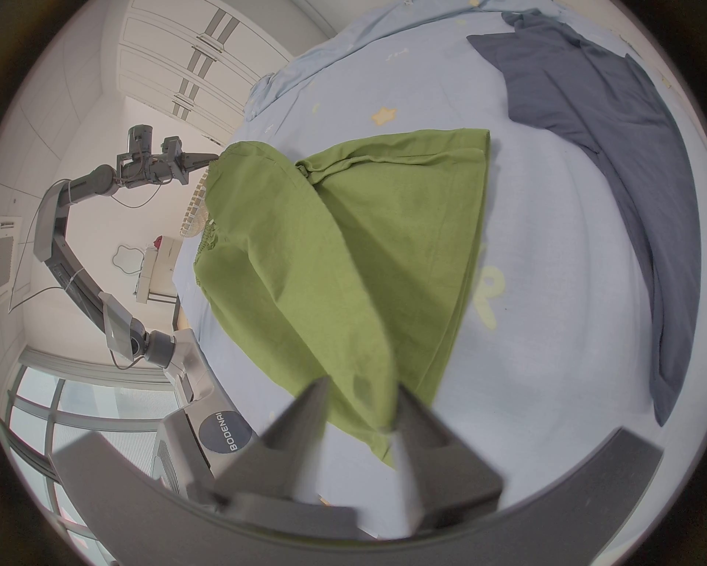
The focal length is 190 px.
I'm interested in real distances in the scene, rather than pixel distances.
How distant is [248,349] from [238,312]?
0.04m

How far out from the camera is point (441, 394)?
0.340 ft

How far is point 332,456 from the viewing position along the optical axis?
13.2 cm

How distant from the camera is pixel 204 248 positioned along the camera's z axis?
35.5 centimetres

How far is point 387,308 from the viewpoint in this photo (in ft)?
0.43

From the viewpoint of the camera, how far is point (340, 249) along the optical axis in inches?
5.24

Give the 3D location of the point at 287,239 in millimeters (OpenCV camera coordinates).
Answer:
(-67, -45, 187)

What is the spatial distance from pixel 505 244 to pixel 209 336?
46.0 centimetres

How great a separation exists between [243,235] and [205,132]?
8.281ft

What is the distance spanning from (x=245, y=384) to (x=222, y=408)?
0.08m

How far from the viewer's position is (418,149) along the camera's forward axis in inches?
5.45

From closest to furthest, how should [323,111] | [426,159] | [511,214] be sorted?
[511,214] < [426,159] < [323,111]

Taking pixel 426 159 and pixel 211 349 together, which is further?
pixel 211 349

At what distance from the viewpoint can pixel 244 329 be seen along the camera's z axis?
0.574ft

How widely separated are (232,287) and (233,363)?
0.12 m

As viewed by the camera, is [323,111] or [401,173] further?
[323,111]

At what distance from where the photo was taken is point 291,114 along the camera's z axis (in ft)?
1.23

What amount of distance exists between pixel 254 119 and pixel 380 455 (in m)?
1.14

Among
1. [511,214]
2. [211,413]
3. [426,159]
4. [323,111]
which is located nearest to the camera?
[511,214]

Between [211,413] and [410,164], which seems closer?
[410,164]

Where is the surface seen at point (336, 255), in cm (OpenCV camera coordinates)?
(-1.2, -1.9, 13.4)

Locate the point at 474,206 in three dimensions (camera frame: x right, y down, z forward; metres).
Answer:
(0.079, -0.050, 0.107)

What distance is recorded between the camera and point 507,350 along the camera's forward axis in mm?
89
